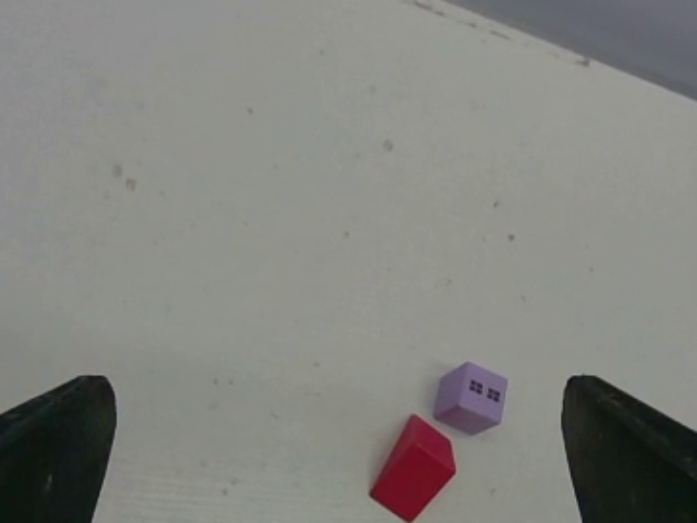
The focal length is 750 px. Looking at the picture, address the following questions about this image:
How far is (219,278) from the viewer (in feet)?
1.402

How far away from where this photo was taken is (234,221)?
0.448m

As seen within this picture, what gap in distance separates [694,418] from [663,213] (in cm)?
17.6

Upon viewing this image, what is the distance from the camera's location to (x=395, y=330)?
45.9 cm

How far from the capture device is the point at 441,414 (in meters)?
0.435

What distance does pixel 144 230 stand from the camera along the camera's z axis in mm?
422

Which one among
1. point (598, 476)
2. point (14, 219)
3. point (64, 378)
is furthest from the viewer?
point (14, 219)

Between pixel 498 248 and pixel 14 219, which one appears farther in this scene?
pixel 498 248

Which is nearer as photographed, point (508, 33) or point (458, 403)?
point (458, 403)

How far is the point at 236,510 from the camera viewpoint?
37.2 centimetres

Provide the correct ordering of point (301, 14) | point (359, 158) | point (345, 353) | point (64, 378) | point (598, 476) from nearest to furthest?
1. point (598, 476)
2. point (64, 378)
3. point (345, 353)
4. point (359, 158)
5. point (301, 14)

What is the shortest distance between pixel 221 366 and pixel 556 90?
38.3cm

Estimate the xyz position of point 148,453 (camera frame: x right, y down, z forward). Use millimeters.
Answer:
(-99, 95, 369)

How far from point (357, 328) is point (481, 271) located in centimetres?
10.9

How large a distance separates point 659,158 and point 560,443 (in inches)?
11.81

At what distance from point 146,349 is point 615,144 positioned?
0.431 meters

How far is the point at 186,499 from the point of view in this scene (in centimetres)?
36.6

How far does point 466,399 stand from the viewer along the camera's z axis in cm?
42.2

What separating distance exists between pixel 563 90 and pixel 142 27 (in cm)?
34.3

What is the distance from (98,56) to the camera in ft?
1.515

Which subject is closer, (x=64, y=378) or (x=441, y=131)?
(x=64, y=378)

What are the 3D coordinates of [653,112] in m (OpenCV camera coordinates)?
(0.275, -0.134, 0.668)

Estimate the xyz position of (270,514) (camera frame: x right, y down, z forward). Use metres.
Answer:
(-0.040, 0.130, 0.379)
